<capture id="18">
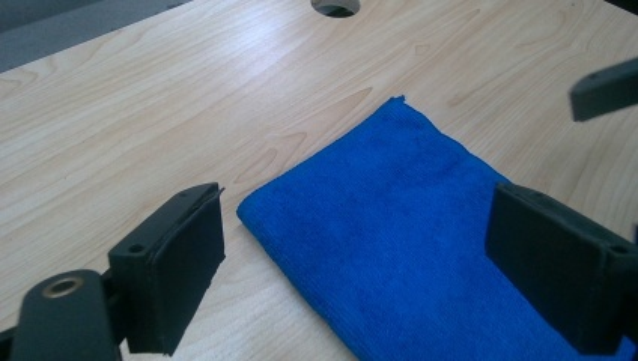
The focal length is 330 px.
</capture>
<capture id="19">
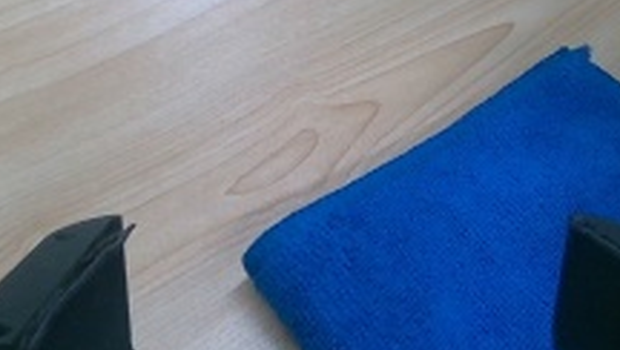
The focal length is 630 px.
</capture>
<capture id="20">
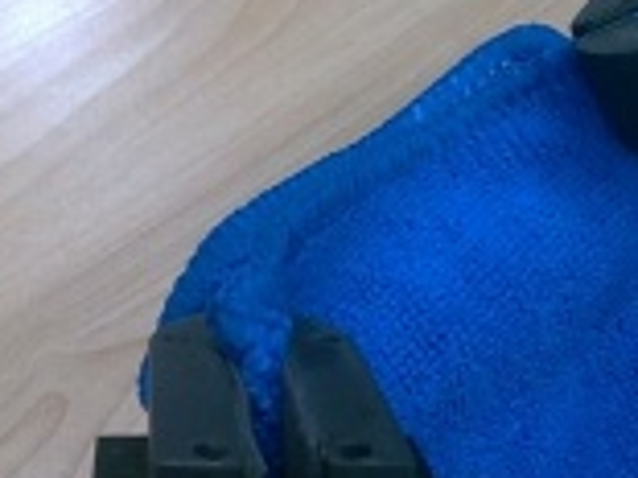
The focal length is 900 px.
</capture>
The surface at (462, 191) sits 5.3 in from the camera.
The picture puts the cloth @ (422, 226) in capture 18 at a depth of 7.8 in.
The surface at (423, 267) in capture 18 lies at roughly 7.3 in from the camera.
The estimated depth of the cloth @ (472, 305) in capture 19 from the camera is 6.6 in.
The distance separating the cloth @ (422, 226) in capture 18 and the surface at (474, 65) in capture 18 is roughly 6.9 in.
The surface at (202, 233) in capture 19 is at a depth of 6.9 in.
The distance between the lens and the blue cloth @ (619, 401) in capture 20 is 5.7 in.
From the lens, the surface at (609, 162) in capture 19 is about 8.0 in away.
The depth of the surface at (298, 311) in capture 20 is 4.3 in.
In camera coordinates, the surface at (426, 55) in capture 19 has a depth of 9.0 in.
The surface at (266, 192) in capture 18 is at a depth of 7.3 in.
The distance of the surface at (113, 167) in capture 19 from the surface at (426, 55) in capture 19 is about 4.6 in.
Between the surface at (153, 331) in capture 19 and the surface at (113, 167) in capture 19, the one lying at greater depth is the surface at (113, 167) in capture 19.
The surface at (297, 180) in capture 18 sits 7.6 in from the camera.
